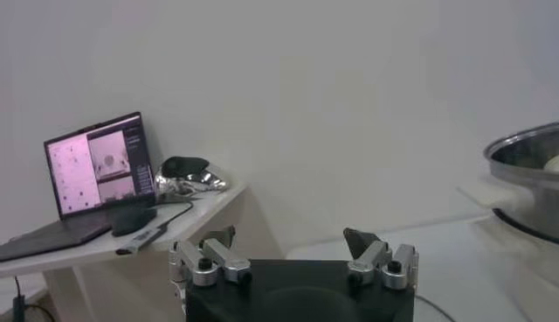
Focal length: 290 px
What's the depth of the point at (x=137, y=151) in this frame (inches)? I'd say 31.4 in.
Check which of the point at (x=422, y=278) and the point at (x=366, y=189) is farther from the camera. The point at (x=366, y=189) is more distant.
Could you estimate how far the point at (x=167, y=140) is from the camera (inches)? Close to 32.1 in.
